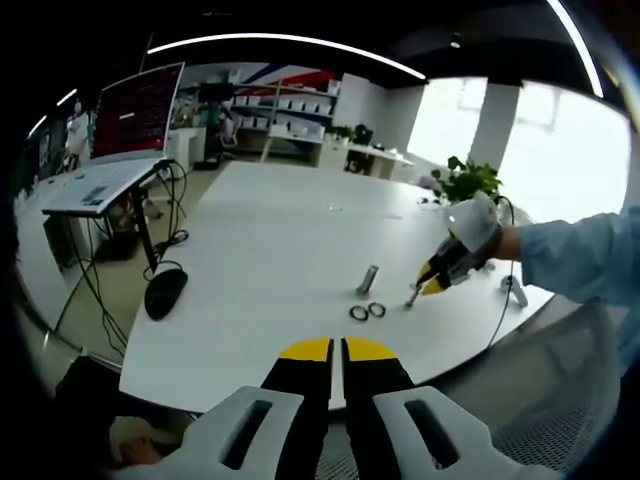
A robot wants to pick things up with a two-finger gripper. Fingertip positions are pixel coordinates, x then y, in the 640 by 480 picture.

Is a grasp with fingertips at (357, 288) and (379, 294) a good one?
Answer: No

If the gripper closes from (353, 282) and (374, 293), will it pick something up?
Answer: No

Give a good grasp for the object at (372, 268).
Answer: [[355, 272], [382, 287]]

